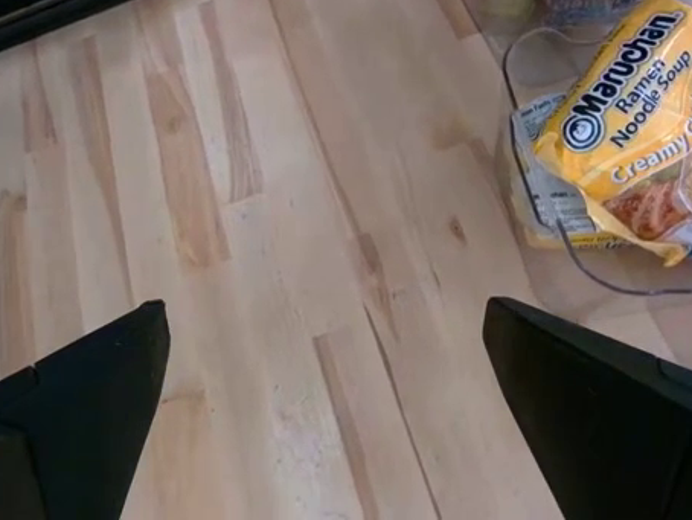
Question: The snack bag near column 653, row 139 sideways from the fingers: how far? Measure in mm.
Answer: right 185 millimetres

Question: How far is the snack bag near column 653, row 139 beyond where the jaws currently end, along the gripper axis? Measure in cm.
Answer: 17.4 centimetres

